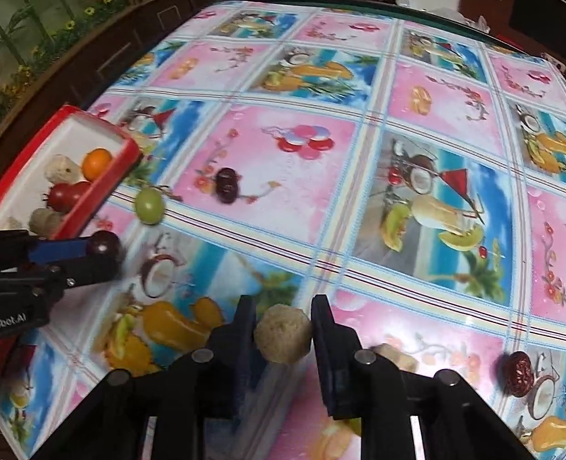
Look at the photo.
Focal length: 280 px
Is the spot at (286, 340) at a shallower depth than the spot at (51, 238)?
Yes
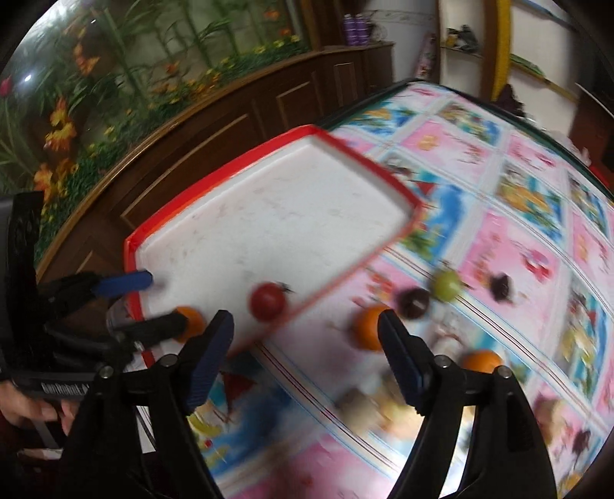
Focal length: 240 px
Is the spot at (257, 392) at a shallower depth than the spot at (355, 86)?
Yes
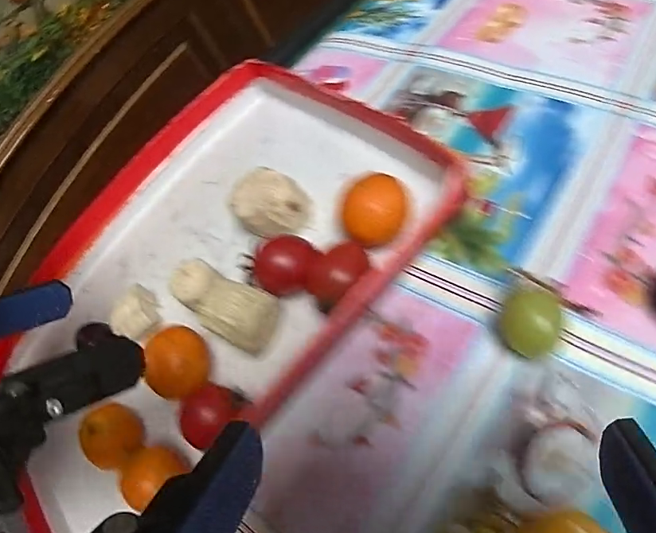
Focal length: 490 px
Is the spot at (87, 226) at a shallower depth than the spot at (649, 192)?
No
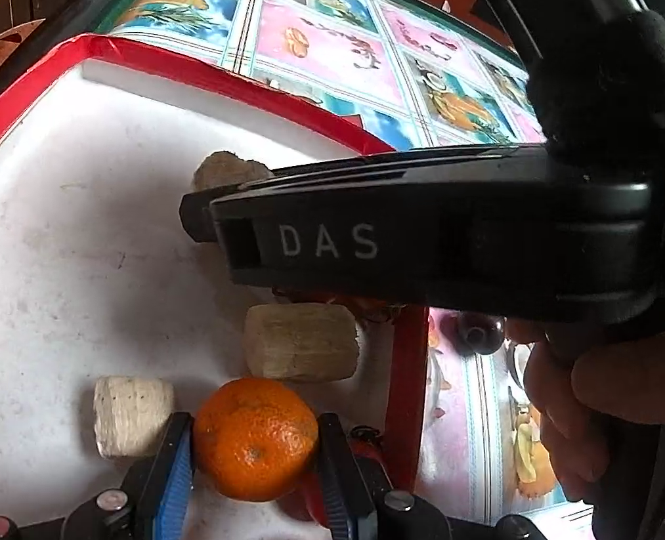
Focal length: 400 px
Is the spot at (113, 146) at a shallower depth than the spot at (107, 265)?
No
